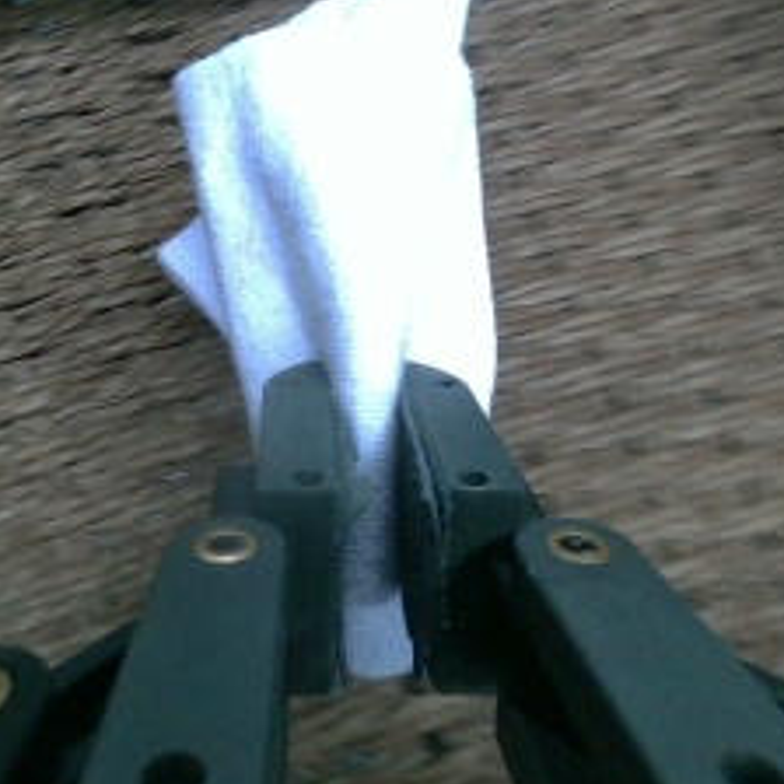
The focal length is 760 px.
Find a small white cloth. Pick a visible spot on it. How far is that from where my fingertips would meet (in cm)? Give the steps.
Where the fingertips would meet: at (353, 428), depth ~ 11.4 cm
Small white cloth: at (327, 264), depth ~ 10.2 cm
Ahead = object depth - fingertip depth = 10.2 - 11.4 = -1.2 cm
Right of the fingertips ~ -0.4 cm
Down from the fingertips ~ -2.3 cm
Straight-line distance = sqrt(ahead**2 + right**2 + down**2) = sqrt((-1.2)**2 + (-0.4)**2 + (-2.3)**2) = 2.6 cm
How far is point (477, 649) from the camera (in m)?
0.081
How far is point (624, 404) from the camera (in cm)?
17.8
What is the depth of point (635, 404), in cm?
17.8
